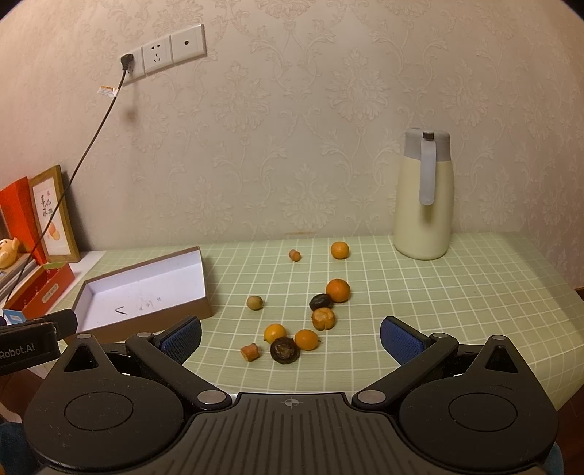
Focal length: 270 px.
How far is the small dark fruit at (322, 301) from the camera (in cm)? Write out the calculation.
Actual size: about 3.8 cm
Opposite edges: (309, 304), (331, 299)
Size in pixels = sqrt((331 - 309)^2 + (304 - 299)^2) = 23 px
Distance from the camera = focal length * actual size / size in pixels = 270 * 3.8 / 23 = 44.6 cm
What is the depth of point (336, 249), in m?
0.577
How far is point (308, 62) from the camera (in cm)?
48.6
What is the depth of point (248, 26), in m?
0.448
